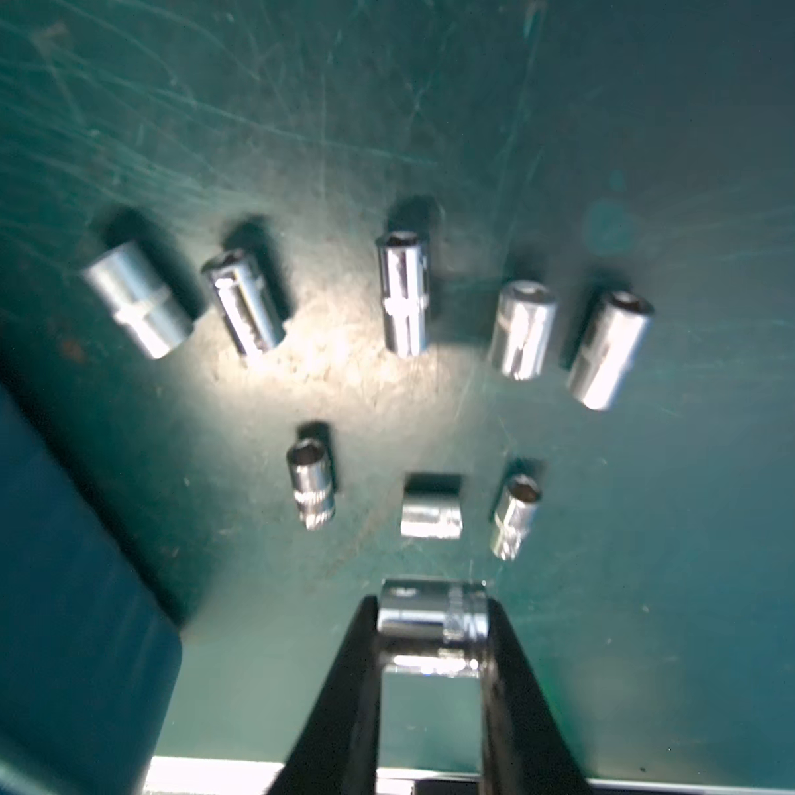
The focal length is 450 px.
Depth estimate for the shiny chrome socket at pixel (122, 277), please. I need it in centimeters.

Roughly 9.7cm from the viewpoint.

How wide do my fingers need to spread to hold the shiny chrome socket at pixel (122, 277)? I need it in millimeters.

I'd say 13mm.

